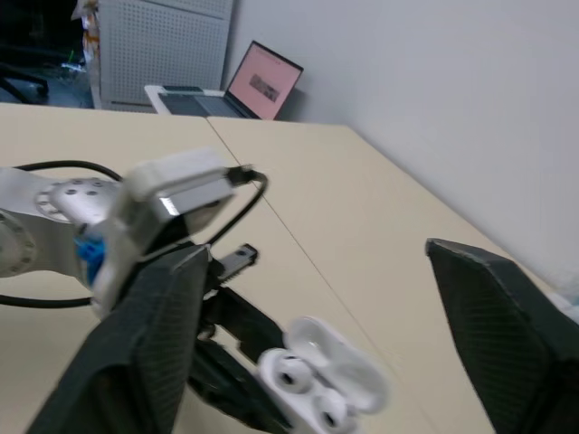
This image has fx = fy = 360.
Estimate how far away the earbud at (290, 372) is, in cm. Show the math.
Physical size ≈ 1.8 cm
Edges: (276, 364), (311, 386)
Apparent size = √((311 − 276)² + (386 − 364)²) = 41 px
Depth = focal length × physical size ÷ apparent size = 360 × 1.8 ÷ 41 = 15.8 cm
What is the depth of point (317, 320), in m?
0.16
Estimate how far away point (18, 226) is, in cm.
20.6
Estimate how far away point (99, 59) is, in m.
1.25
